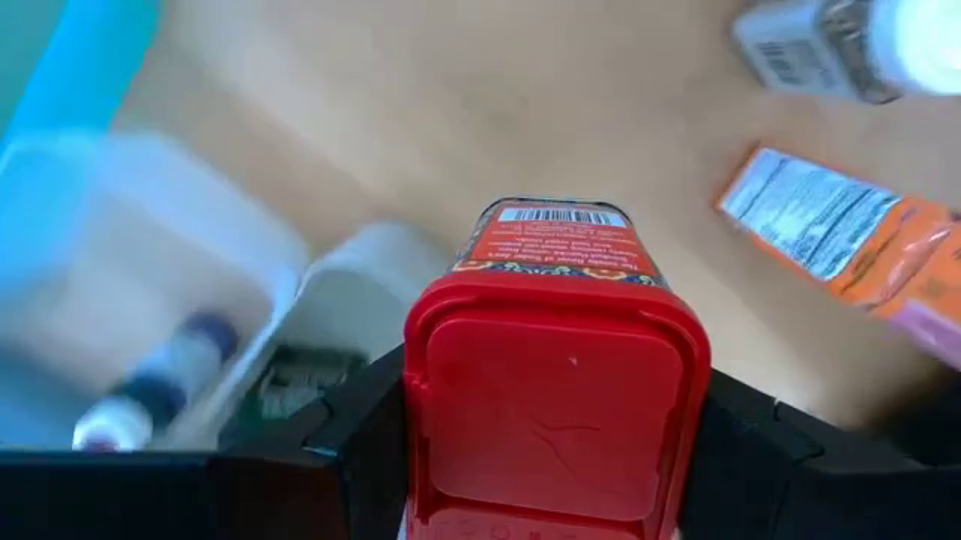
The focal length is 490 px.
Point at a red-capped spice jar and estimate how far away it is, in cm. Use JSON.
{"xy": [559, 365], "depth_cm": 7.4}
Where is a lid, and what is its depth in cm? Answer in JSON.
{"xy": [916, 24], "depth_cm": 13.5}
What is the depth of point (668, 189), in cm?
26.4
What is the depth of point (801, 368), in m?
0.309
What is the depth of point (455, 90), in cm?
24.6
